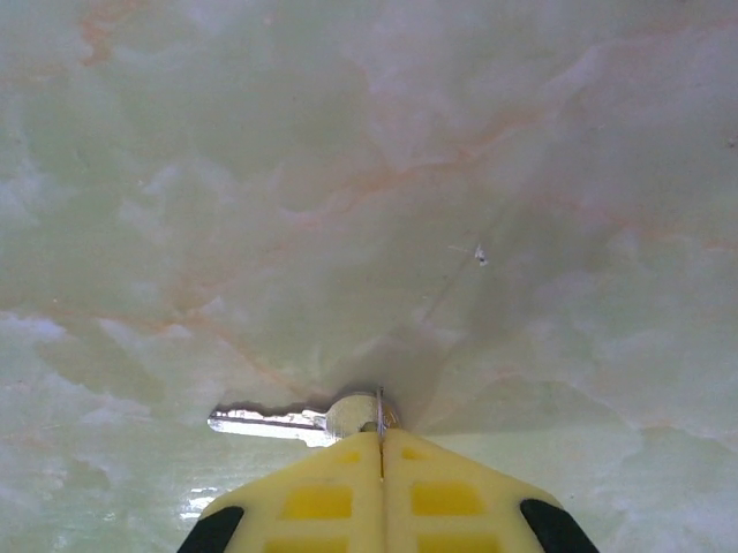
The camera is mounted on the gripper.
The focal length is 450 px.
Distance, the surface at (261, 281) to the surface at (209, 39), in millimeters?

48 mm

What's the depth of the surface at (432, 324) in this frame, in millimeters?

94 mm

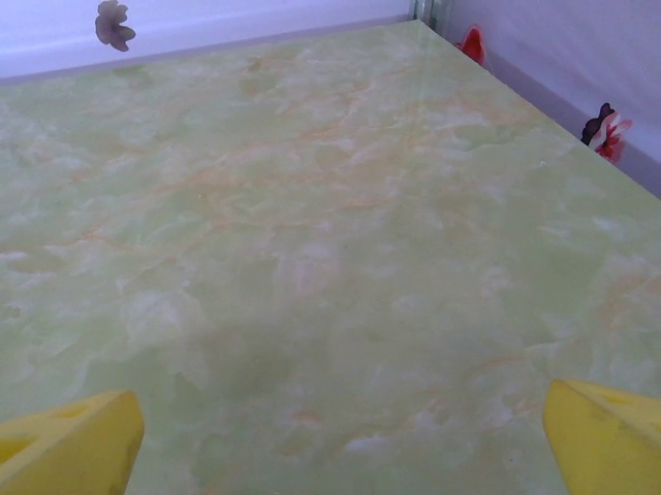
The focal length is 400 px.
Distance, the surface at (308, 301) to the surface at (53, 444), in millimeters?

125 mm

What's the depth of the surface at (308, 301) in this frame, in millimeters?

187 mm

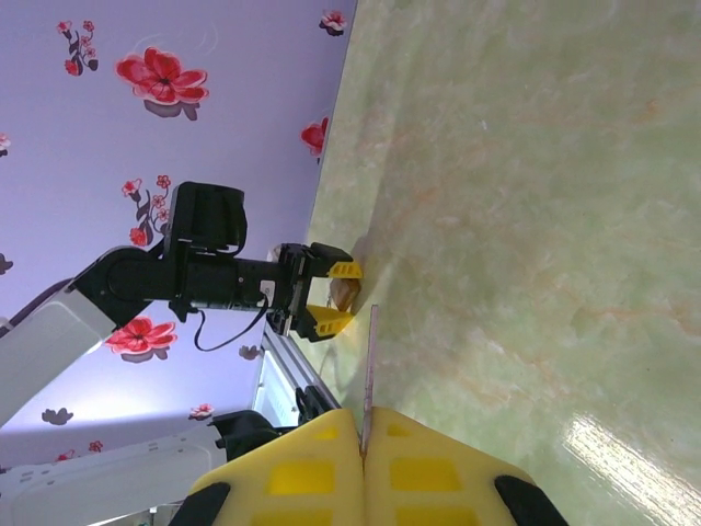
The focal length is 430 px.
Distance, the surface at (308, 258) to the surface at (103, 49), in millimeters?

403 mm

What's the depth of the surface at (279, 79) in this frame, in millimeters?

666 mm

